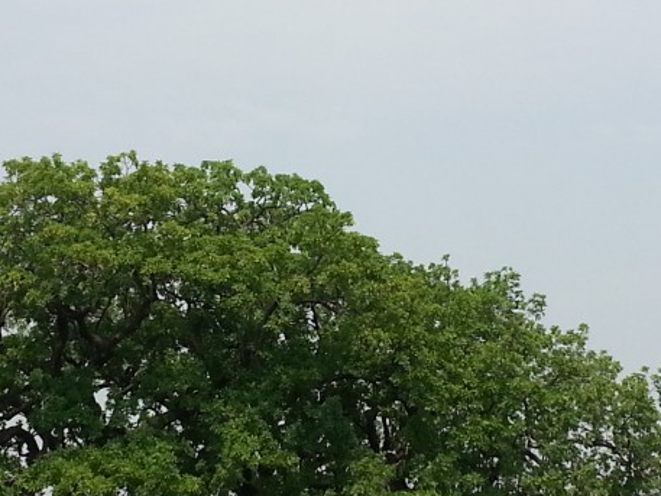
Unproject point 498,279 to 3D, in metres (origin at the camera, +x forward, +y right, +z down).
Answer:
(36.77, 3.80, 0.72)

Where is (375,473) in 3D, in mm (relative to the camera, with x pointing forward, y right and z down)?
(30909, 861, 4328)

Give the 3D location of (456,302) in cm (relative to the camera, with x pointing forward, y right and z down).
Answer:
(3451, 268, 117)

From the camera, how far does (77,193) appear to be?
1262 inches

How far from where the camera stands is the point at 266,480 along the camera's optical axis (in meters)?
31.7

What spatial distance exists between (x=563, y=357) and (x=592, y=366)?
65cm

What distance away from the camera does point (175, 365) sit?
3148 cm

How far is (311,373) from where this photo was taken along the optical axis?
3178 centimetres

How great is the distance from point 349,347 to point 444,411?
2.28 m

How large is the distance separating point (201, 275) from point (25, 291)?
347 centimetres

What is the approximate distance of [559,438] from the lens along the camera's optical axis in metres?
33.2

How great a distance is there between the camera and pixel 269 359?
106 ft

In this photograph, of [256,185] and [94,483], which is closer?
[94,483]

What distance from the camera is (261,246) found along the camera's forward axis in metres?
33.1

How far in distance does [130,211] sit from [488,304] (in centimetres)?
861

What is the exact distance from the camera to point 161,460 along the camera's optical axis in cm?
2950

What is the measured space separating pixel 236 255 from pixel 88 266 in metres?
2.83

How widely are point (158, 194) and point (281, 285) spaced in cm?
317

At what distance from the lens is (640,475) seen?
33816 millimetres
